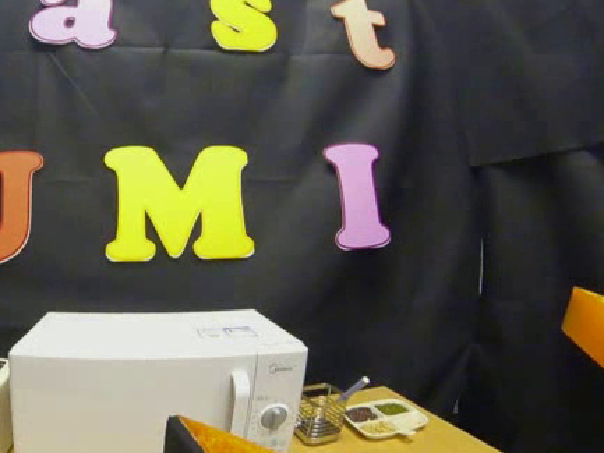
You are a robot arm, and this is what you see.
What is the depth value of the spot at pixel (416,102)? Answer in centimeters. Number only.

123.1

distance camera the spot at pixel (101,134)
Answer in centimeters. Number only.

89.1

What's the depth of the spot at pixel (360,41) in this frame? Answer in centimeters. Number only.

120.0

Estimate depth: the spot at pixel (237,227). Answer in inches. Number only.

39.5

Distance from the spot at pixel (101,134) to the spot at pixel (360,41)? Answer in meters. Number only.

0.801

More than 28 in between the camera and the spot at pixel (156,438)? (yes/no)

No

